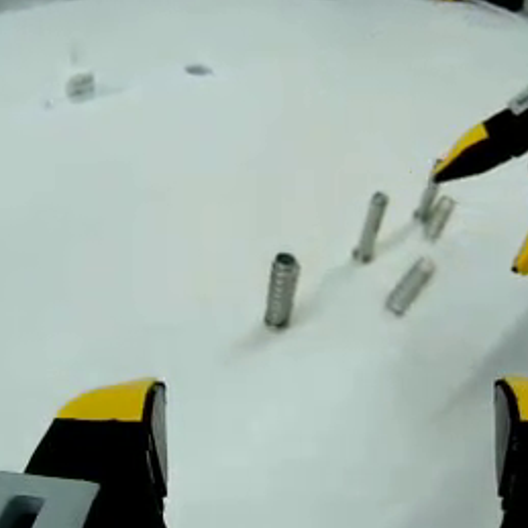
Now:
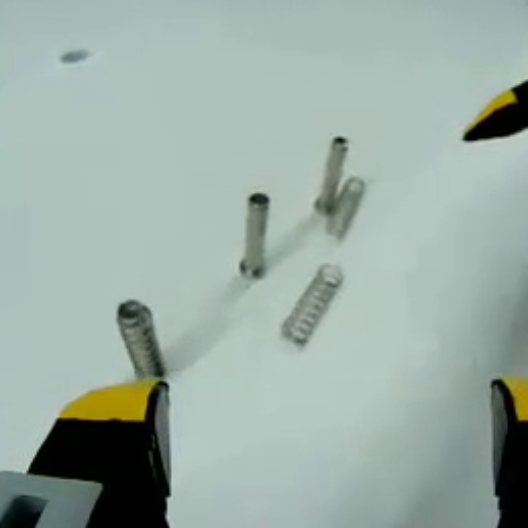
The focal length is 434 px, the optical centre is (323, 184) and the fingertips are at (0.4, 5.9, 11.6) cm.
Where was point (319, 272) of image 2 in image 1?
[416, 262]
